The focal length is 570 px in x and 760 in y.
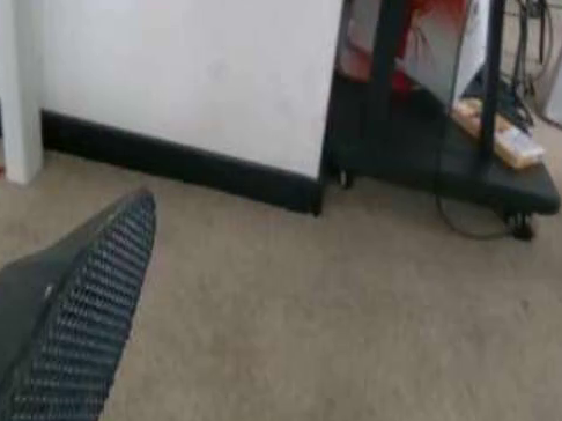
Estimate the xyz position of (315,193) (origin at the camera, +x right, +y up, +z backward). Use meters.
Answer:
(0.057, 0.020, -0.896)

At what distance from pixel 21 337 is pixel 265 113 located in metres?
0.789

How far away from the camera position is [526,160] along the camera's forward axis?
38.21 inches

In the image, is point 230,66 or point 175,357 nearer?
point 175,357

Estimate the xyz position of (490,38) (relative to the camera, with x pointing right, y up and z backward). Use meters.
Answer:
(0.349, 0.212, -0.893)

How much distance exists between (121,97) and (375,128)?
412mm

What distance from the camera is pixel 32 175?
863 millimetres

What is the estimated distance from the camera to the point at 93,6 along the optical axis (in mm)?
825

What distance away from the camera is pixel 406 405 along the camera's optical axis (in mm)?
667

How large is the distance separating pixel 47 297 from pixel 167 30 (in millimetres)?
778

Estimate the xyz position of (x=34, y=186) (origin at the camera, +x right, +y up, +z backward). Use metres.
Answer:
(-0.354, 0.027, -0.854)

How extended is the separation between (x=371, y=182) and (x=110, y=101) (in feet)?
1.479

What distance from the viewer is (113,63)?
0.856m

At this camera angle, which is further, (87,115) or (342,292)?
(87,115)

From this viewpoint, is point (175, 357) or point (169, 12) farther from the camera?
point (169, 12)

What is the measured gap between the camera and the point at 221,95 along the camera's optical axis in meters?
0.856

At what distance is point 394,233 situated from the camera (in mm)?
910

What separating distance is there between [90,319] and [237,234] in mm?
751

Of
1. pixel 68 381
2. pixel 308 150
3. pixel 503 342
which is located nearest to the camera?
pixel 68 381

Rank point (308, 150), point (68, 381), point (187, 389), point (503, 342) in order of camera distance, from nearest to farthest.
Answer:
point (68, 381) < point (187, 389) < point (503, 342) < point (308, 150)

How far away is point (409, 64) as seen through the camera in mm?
1063

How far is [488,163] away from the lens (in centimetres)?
96.7

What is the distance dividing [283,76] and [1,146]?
0.446 m
